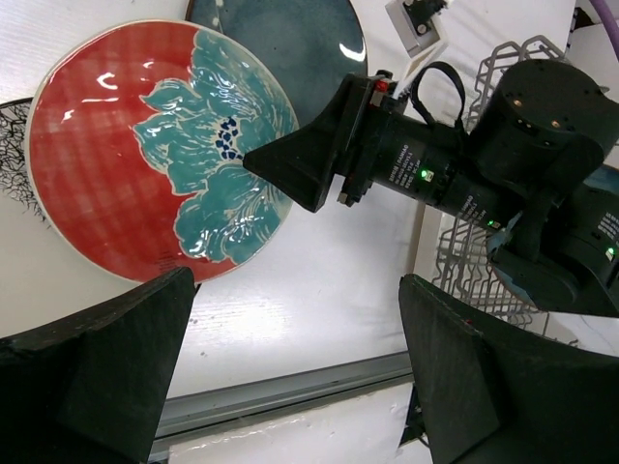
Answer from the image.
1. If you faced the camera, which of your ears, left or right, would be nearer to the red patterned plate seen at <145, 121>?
Right
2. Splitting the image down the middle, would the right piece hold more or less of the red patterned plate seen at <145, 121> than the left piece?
Less
